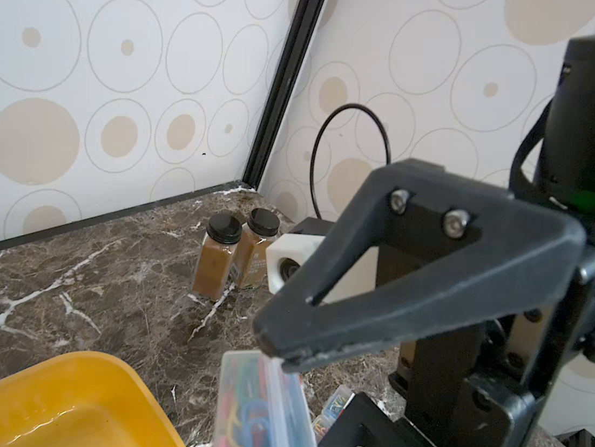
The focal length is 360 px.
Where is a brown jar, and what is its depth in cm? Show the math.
Position in the image: (222, 237)
Edge pixels: (203, 295), (229, 213)
Size in the image = √((229 - 203)² + (295 - 213)²) = 86 px
True size ≈ 11.0 cm
Distance = focal length × true size / size in the image = 360 × 11.0 / 86 = 46.0 cm
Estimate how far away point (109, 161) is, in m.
0.535
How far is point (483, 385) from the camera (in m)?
0.133
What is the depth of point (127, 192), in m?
0.593
